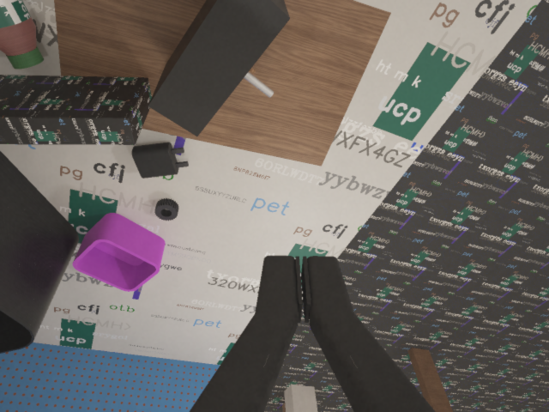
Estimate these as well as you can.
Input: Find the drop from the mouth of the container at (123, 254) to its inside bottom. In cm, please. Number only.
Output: 5.0
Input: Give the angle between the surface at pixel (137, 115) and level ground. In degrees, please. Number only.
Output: 90
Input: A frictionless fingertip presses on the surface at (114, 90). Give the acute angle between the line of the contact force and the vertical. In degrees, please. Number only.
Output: 90
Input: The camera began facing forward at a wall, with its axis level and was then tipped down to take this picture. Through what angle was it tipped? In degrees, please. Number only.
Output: 48
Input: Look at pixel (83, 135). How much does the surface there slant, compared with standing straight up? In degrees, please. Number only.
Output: 90
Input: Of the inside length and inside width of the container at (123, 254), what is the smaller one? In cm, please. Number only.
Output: 8.1
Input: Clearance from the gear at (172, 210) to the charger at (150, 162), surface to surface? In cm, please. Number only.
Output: 5.1
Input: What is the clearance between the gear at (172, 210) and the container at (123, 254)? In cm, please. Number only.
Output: 4.6
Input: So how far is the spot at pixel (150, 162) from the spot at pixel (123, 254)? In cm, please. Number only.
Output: 21.5
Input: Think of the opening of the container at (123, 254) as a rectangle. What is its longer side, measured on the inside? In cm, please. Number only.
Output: 9.6
